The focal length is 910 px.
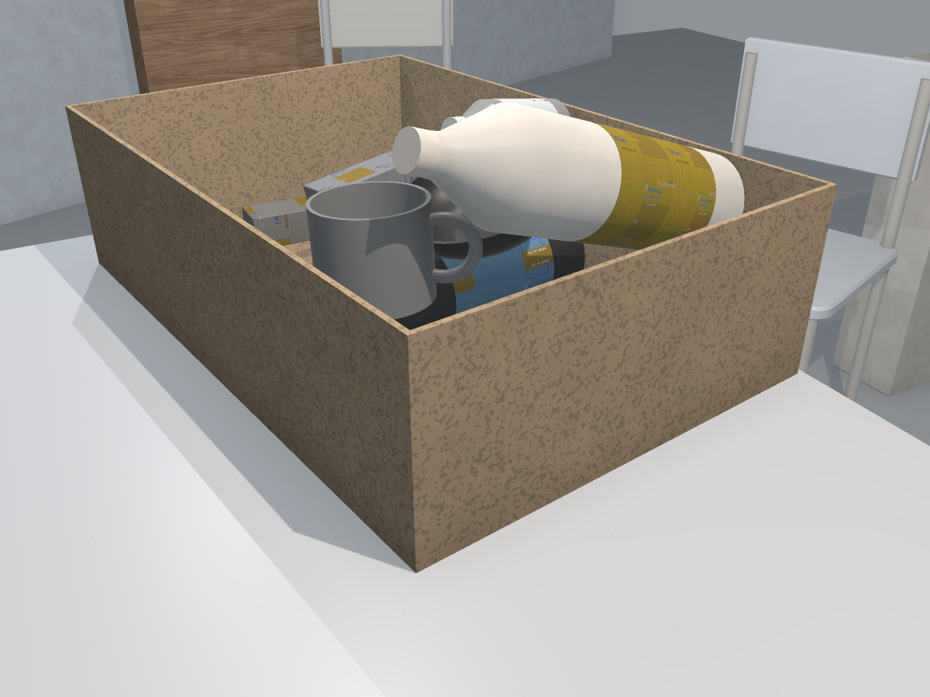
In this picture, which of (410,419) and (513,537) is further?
(513,537)

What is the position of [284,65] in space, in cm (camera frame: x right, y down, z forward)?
(-66.6, -104.7, 336.3)

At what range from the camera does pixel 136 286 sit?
0.891 metres

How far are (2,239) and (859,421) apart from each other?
10.455 ft

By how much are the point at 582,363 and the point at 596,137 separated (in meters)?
0.162

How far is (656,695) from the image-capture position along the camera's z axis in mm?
490

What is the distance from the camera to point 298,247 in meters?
1.015

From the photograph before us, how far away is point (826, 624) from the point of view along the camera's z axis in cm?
53.4

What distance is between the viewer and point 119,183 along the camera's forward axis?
0.832 meters

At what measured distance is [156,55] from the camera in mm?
3133

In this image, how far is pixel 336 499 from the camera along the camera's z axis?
24.98 inches

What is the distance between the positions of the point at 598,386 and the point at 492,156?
6.61 inches

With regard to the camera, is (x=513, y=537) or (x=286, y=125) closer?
(x=513, y=537)

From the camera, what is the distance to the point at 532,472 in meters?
0.605

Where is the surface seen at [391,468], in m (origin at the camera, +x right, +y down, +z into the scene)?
(-0.045, 0.073, 0.553)

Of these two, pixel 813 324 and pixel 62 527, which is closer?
pixel 62 527

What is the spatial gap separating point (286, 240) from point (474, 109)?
29.3 centimetres
